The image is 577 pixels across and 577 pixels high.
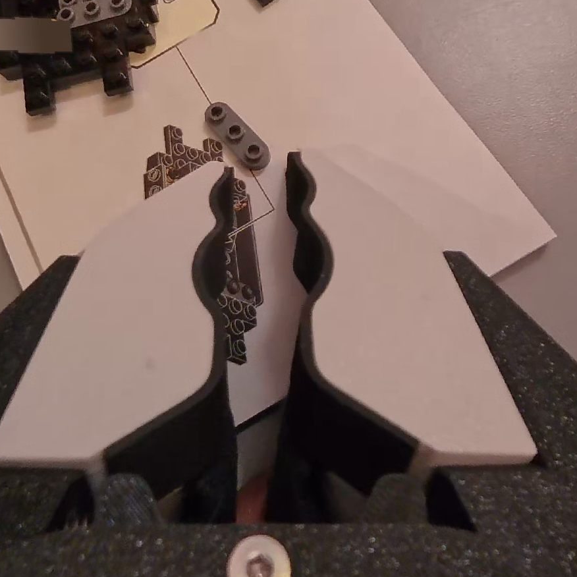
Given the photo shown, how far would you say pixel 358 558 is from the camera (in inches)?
2.20

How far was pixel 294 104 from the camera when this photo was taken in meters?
0.146

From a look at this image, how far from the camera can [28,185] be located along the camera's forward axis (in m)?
0.152

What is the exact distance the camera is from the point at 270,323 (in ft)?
0.456

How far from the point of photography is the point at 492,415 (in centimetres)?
7.2

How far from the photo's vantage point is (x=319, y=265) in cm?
9.8

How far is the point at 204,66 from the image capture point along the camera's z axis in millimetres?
150

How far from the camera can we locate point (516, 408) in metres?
0.073

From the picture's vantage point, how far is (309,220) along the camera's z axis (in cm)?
10.2
